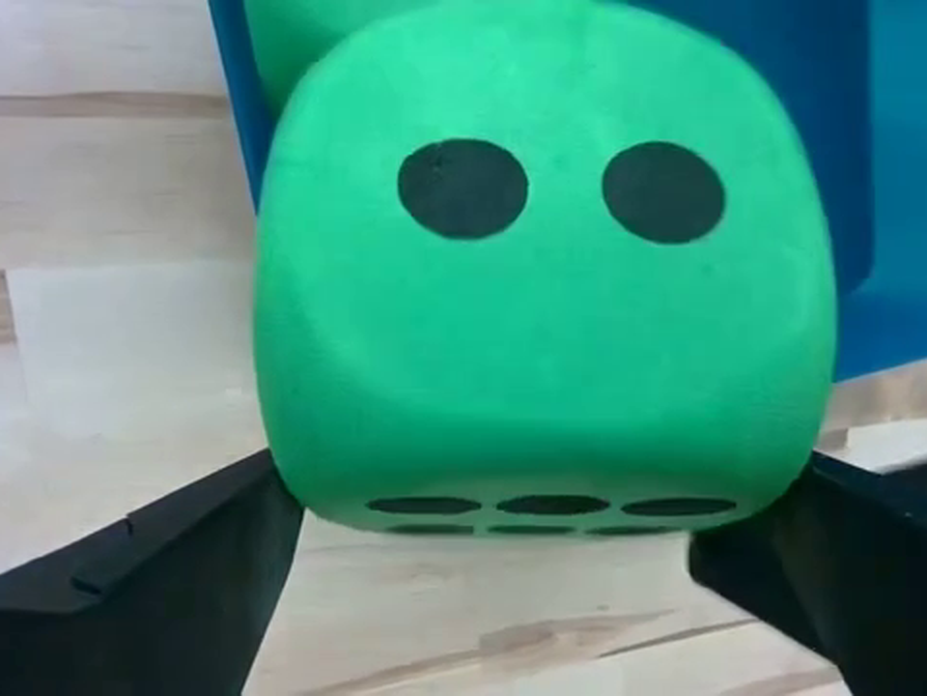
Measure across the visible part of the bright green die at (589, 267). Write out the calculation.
Physical size ≈ 6.3 cm
Endpoints: (259, 267), (831, 267)
Apparent size = 831 − 259 = 572 px
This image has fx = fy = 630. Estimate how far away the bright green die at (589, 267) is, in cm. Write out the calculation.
Distance from the camera = focal length × physical size ÷ apparent size = 630 × 6.3 ÷ 572 = 6.9 cm
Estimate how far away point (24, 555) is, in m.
0.203
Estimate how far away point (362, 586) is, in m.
0.235
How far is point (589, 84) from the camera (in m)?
0.067
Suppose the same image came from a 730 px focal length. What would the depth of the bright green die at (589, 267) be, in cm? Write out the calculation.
Distance from the camera = focal length × physical size ÷ apparent size = 730 × 6.3 ÷ 572 = 8.0 cm
